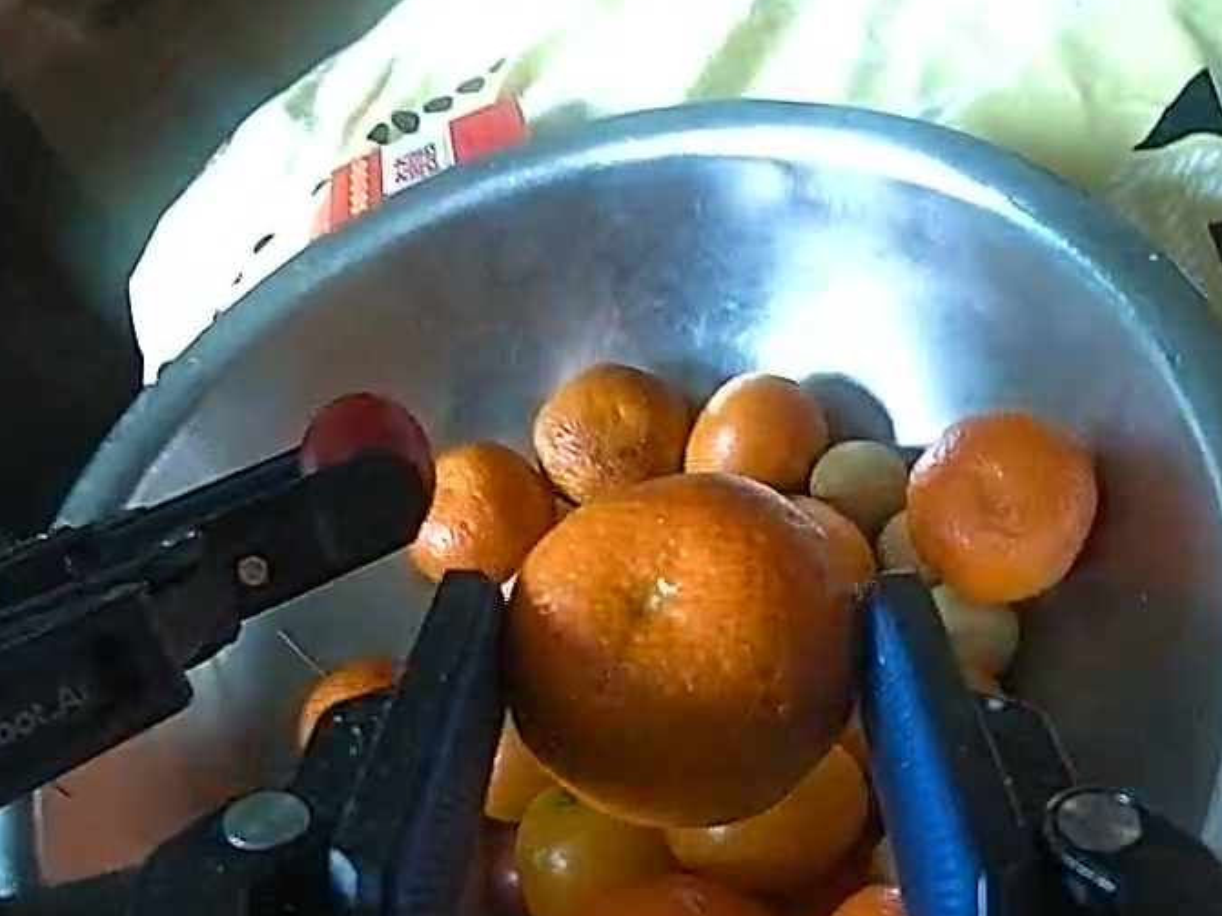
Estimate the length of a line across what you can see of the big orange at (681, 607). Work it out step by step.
Real span ≈ 3.7 cm
Endpoints: (681, 476), (681, 829)
Apparent span = 829 − 476 = 353 px
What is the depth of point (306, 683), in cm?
28.4
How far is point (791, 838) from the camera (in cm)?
18.3
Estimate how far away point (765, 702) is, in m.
0.104
